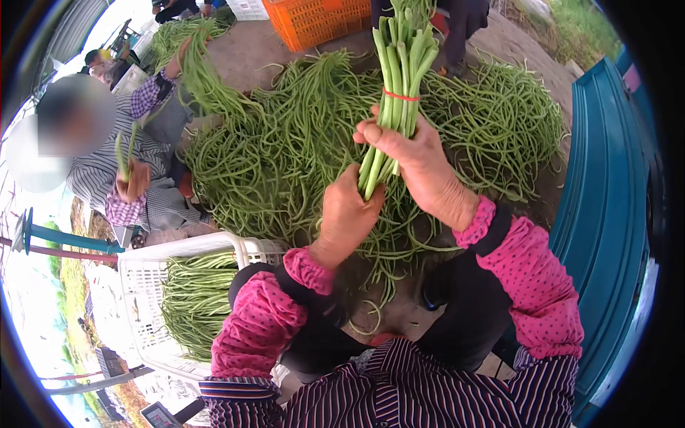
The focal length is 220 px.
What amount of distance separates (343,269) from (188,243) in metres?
0.463

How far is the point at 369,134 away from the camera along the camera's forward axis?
0.186 metres

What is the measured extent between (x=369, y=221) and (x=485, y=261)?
0.497ft

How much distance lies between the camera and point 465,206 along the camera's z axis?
18.8cm

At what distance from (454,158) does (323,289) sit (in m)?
0.687

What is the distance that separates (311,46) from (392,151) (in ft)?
3.309

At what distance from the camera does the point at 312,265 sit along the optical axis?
247 mm

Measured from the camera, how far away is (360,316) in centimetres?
64.3

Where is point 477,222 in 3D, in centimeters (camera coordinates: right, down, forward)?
(14.6, 1.4, 18.2)

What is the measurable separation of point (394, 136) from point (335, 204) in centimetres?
10.9

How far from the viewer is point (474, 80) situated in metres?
0.679

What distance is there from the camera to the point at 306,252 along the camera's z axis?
254mm

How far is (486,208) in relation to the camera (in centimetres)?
17.8

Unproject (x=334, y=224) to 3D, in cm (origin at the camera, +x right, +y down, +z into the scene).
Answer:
(0.6, 1.9, 25.8)

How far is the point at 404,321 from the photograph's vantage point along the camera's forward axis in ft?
1.986

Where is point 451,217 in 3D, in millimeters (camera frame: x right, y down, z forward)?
(125, 9, 202)

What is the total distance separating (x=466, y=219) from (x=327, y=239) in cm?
15.7

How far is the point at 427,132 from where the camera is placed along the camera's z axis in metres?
0.202
